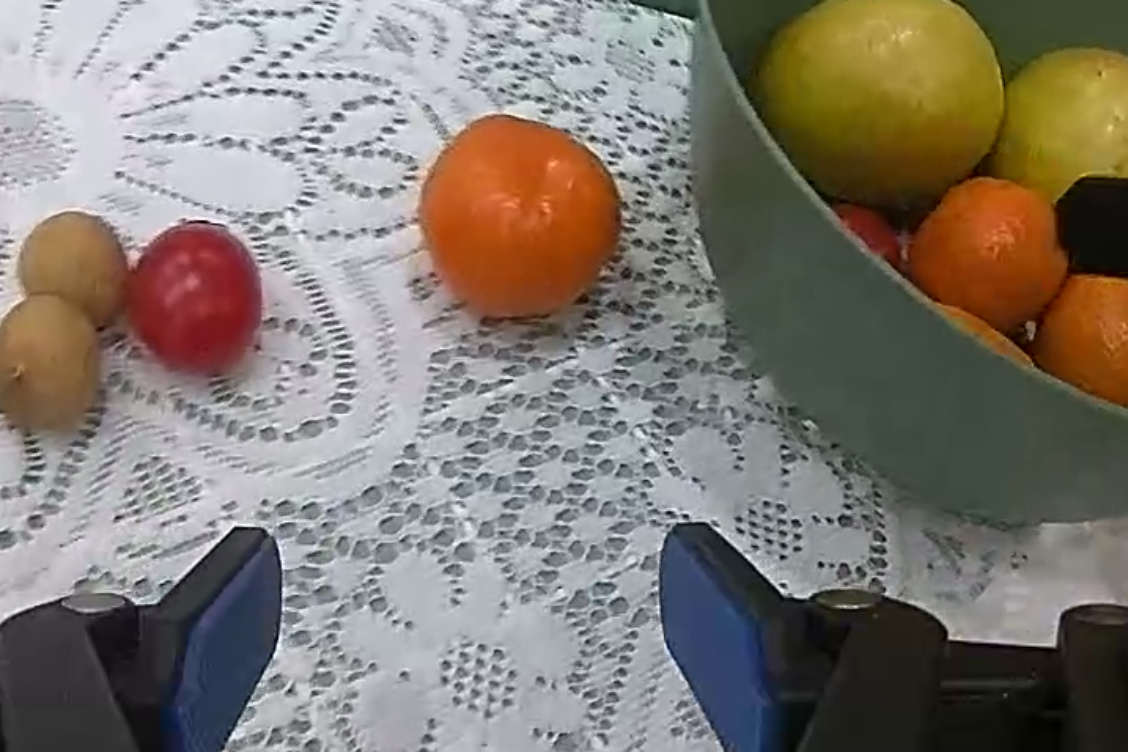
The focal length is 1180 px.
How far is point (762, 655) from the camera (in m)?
0.108
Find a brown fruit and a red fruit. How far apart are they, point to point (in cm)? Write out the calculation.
Brown fruit: pixel (47, 367), depth ≈ 23.1 cm
Red fruit: pixel (195, 282), depth ≈ 24.8 cm
Difference in the image plane ≈ 3.3 cm
Depth difference = 24.8 - 23.1 = 1.7 cm
Total distance = √(difference in the image plane² + depth difference²) = √(3.3² + 1.7²) = 3.7 cm
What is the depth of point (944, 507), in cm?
24.3
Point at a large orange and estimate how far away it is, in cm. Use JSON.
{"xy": [1122, 339], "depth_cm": 25.7}
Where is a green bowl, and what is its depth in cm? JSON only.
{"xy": [974, 431], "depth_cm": 21.4}
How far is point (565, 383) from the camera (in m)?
0.275
